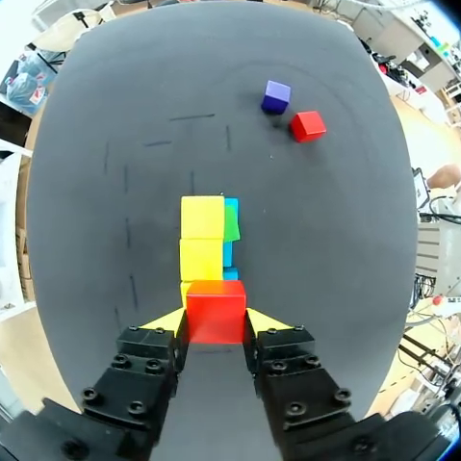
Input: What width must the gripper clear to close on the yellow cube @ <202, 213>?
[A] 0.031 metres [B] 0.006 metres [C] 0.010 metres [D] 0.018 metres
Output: A
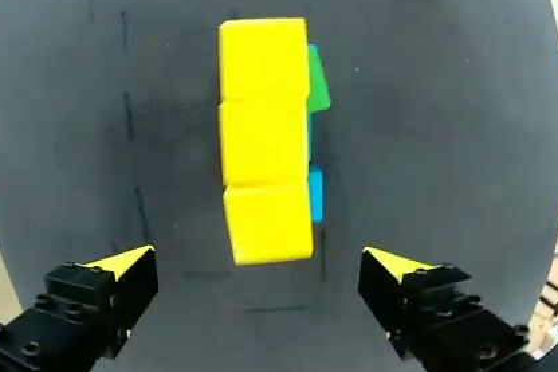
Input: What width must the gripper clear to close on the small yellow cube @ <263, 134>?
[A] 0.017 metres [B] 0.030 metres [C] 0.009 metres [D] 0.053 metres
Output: B
